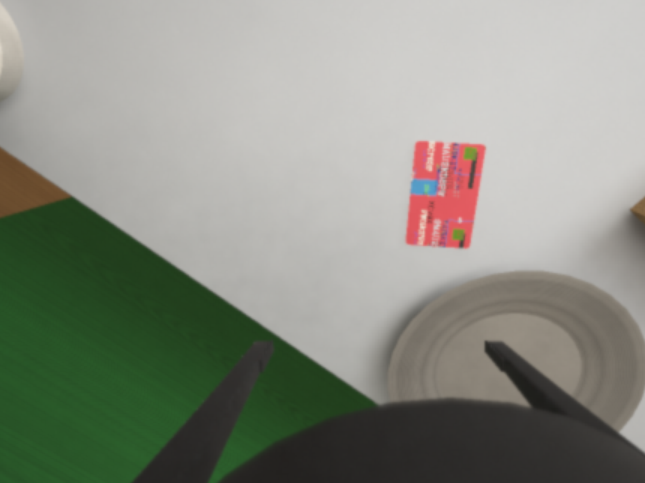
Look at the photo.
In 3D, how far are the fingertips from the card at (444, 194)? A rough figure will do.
approximately 0.18 m

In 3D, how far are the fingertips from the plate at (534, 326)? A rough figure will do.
approximately 0.24 m

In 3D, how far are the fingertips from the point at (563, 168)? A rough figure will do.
approximately 0.23 m

